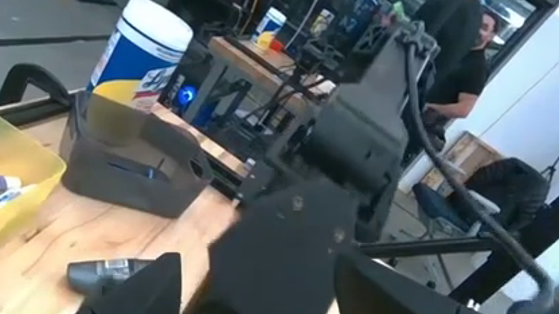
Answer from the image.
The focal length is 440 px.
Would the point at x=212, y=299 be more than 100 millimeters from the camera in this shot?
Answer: yes
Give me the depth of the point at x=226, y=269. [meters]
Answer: Estimated at 0.200 meters.
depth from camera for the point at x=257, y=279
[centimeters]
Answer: Somewhere near 20.0 centimeters.
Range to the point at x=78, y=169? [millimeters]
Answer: Approximately 509 millimeters.
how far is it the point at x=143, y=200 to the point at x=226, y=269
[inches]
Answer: 15.7 inches or so.
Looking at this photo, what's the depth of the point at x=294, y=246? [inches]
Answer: I'd say 8.0 inches.
